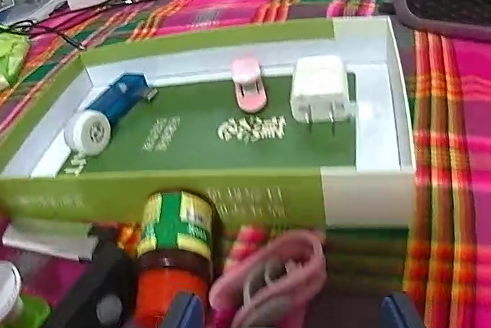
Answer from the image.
Where in the image do you see a red-capped bottle, and how far from the camera (in centimetres)?
Answer:
x=177, y=257, 15.5 centimeters
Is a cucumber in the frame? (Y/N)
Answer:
N.
Do you have the white charger plug in sight? (Y/N)
Answer:
Y.
